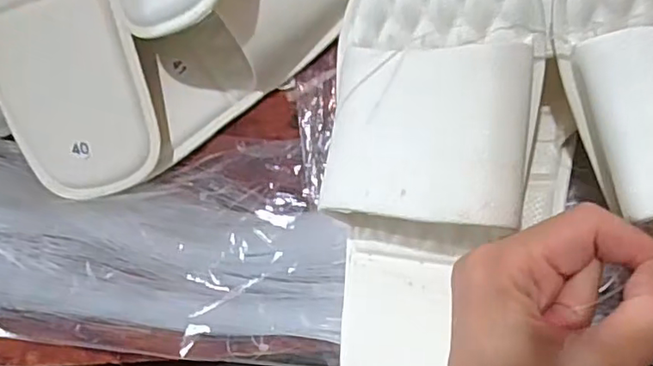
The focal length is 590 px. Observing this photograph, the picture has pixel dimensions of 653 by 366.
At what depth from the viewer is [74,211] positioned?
39.2 cm

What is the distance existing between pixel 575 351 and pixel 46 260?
0.320m

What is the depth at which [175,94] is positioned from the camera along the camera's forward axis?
15.12 inches

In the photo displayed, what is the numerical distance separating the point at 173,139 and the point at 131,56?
0.168 feet

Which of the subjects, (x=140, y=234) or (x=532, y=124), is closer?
(x=532, y=124)

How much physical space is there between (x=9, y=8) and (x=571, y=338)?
34.9 centimetres

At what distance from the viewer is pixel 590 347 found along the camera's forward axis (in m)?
0.190

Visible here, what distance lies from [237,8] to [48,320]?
22.1cm

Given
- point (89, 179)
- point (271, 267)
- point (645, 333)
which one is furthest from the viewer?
point (89, 179)

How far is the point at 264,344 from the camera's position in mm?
358

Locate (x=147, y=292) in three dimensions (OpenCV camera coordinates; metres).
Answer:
(-0.104, 0.067, 0.371)

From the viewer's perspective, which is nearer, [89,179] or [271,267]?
[271,267]

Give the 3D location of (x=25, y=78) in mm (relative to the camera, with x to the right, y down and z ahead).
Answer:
(-169, -58, 382)

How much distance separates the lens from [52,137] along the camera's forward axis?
1.253 ft

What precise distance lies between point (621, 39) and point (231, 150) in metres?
0.240

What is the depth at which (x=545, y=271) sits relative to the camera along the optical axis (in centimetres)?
20.1

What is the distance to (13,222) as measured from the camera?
40.1 cm

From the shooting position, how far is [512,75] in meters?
0.231

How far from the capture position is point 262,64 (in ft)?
1.167

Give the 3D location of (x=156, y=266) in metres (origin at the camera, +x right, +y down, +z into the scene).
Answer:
(-0.098, 0.051, 0.368)

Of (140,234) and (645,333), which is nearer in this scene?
(645,333)

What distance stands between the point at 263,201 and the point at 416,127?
0.466 ft

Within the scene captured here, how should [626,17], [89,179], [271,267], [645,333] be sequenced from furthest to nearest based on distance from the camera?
[89,179]
[271,267]
[626,17]
[645,333]
